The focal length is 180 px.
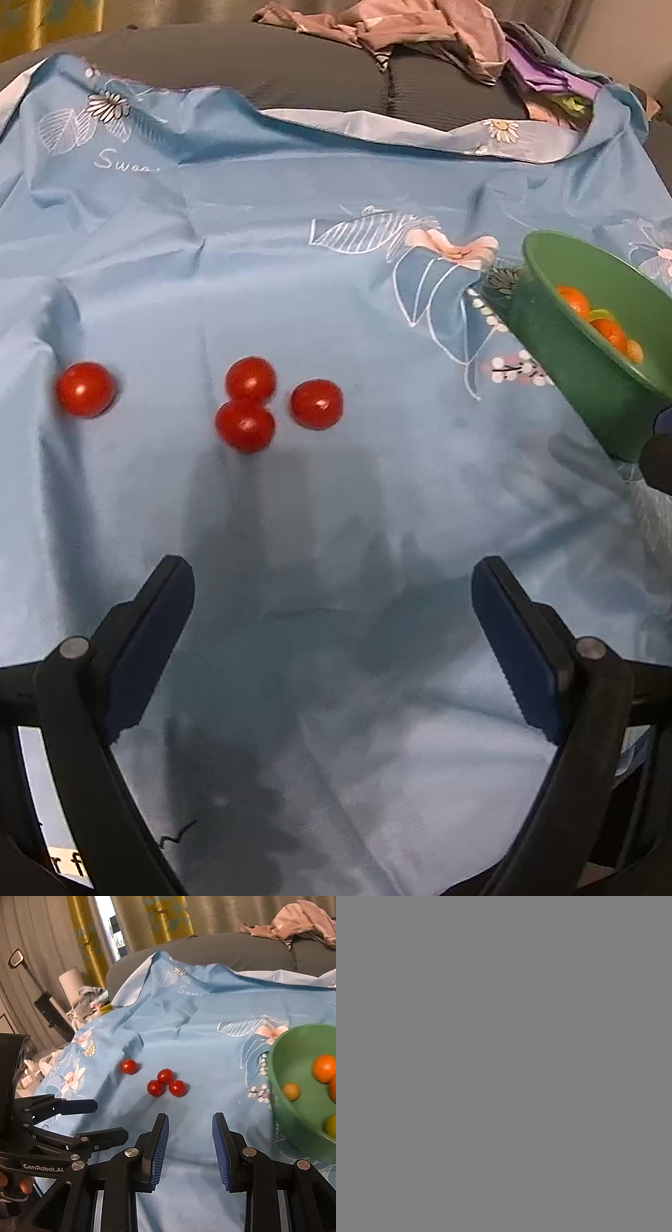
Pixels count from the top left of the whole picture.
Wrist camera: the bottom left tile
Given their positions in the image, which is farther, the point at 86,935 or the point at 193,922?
the point at 86,935

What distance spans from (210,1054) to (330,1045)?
21.9 centimetres

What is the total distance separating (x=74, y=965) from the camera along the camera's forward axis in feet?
3.698

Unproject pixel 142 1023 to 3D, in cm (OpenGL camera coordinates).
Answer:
(-7.7, 11.7, -51.8)

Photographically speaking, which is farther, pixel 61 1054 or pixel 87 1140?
pixel 61 1054

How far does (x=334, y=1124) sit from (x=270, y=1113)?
8.5 centimetres

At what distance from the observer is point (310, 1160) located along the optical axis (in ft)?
0.445

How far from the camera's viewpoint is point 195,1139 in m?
0.218

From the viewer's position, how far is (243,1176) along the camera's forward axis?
0.062 metres

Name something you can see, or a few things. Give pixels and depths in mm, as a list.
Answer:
- round green plastic bowl (282,1105): 142 mm

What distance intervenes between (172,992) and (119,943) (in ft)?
2.662

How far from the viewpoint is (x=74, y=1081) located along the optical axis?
412 mm

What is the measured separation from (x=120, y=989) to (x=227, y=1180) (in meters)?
0.753

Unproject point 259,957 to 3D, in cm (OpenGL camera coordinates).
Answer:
(28.5, 35.7, -47.0)

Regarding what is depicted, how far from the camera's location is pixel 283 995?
1.410 ft

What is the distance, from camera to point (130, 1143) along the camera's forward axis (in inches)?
9.44

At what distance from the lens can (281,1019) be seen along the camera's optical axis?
331 mm
